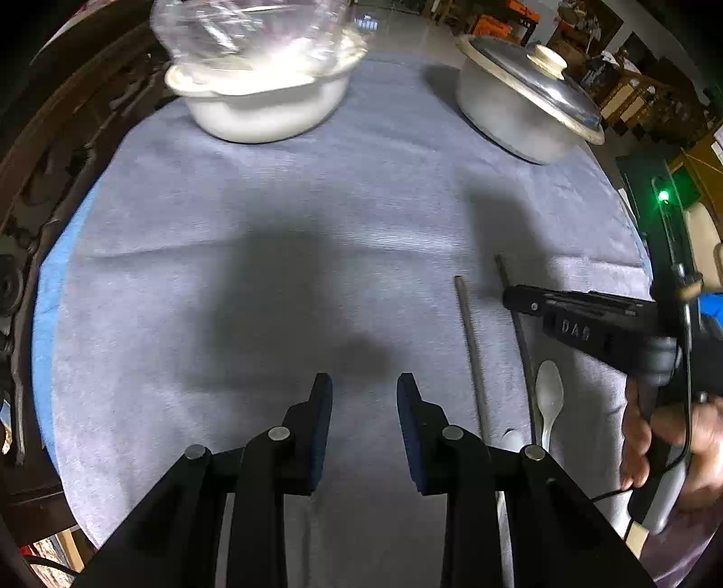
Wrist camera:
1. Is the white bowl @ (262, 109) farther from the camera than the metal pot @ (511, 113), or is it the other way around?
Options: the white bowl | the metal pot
the metal pot
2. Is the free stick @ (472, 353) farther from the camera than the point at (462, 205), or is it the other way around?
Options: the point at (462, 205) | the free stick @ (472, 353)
the point at (462, 205)
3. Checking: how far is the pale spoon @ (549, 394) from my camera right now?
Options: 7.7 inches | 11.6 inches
7.7 inches
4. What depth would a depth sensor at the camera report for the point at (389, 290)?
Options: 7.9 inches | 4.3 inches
7.9 inches
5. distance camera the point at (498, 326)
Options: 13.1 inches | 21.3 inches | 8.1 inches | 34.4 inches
8.1 inches
